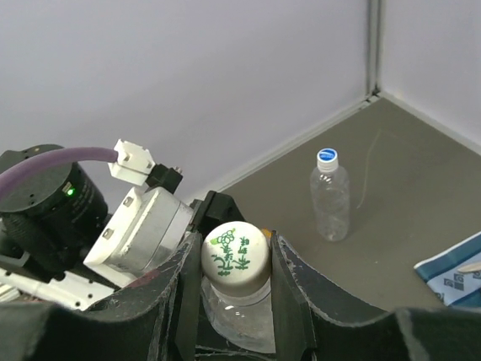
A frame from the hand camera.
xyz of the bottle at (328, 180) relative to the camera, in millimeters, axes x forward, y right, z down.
[523, 132, -24]

